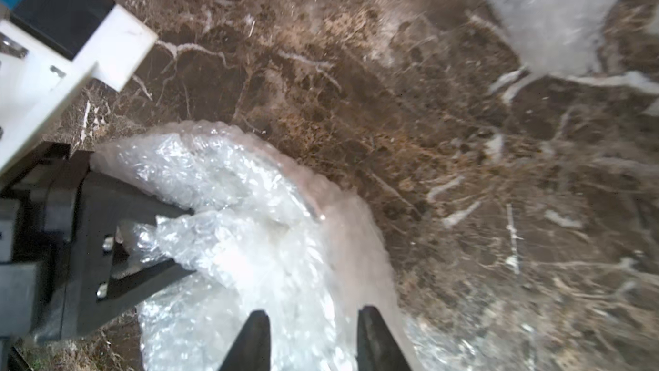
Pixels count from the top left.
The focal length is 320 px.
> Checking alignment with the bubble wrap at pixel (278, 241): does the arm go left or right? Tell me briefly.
Left for the bubble wrap at pixel (278, 241).
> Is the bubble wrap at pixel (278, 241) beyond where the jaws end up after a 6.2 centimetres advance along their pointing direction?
no
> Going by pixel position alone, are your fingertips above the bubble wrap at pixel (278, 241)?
No.
